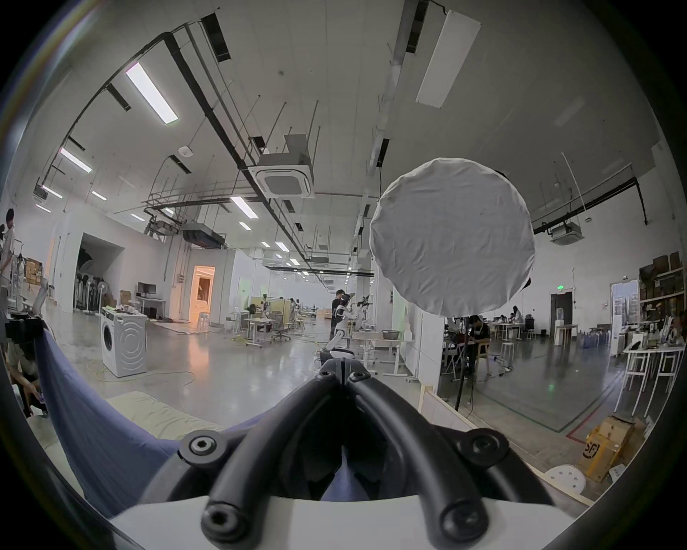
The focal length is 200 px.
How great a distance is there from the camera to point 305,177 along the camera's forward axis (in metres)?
2.976

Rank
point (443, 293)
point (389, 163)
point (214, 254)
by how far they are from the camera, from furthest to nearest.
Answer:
point (214, 254), point (389, 163), point (443, 293)

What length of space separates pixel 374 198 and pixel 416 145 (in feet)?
8.185

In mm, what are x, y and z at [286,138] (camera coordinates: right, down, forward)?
(-1419, -3353, 4127)

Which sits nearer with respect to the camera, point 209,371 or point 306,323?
point 209,371

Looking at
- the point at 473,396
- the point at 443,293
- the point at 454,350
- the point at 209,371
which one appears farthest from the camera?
the point at 454,350

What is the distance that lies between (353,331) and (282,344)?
2.526 meters

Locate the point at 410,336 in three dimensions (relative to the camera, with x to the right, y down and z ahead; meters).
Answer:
(1.223, 1.124, 3.467)

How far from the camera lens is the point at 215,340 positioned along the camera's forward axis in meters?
4.638

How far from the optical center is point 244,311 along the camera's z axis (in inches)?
241.69

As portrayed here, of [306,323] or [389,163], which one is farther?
[306,323]

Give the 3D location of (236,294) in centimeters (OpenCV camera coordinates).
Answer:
(-383.9, 70.5, 658.3)

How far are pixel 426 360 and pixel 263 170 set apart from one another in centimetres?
389.4

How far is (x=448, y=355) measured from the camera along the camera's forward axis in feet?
11.018

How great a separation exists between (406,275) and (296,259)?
23.171ft

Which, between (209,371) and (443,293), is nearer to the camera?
(443,293)

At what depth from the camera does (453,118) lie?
3073 millimetres

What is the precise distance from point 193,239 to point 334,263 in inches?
210.83

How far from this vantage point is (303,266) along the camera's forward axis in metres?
7.764

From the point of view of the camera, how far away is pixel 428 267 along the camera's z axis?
3.130 ft

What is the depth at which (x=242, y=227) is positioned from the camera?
7358 mm

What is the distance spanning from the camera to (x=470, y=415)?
1810 mm

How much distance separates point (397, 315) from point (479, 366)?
2.134 m
